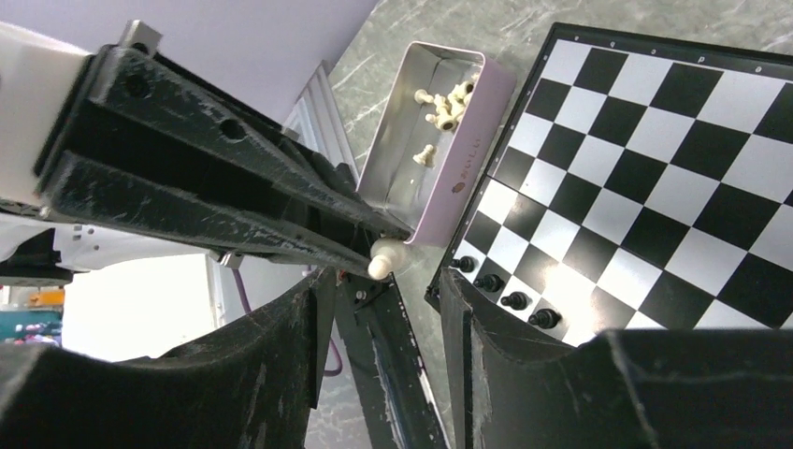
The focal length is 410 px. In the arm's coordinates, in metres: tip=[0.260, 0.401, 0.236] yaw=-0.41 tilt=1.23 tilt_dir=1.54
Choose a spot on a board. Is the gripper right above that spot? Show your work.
Board: at (626, 222)
Where the gripper would land: (607, 288)
Offset right in the picture ≈ 0.016 m
Offset up in the picture ≈ 0.045 m
Picture right, in the arm's axes = (cos(yaw), sin(yaw)) = (cos(-0.41), sin(-0.41)) = (0.917, -0.399)
Picture up, in the arm's axes = (-sin(yaw), cos(yaw)) = (0.399, 0.917)
Move = offset right × picture right + offset up × picture up = 0.016 × (0.917, -0.399) + 0.045 × (0.399, 0.917) = (0.033, 0.035) m
Goal = tip + move = (0.260, 0.401) + (0.033, 0.035) = (0.293, 0.436) m
Distance to move = √(0.033² + 0.035²) = 0.048 m
Lined up (within 0.02 m)? 0.048 ≥ 0.02, so no
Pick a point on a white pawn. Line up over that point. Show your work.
White pawn: at (425, 158)
Where the gripper would land: (607, 288)
Offset right in the picture ≈ -0.184 m
Offset up in the picture ≈ 0.148 m
Picture right, in the arm's axes = (cos(yaw), sin(yaw)) = (cos(-0.41), sin(-0.41)) = (0.917, -0.399)
Picture up, in the arm's axes = (-sin(yaw), cos(yaw)) = (0.399, 0.917)
Move = offset right × picture right + offset up × picture up = -0.184 × (0.917, -0.399) + 0.148 × (0.399, 0.917) = (-0.110, 0.209) m
Goal = tip + move = (0.260, 0.401) + (-0.110, 0.209) = (0.150, 0.610) m
Distance to move = √((-0.110)² + 0.209²) = 0.236 m
Lined up before moving (within 0.02 m)? 0.236 ≥ 0.02, so no
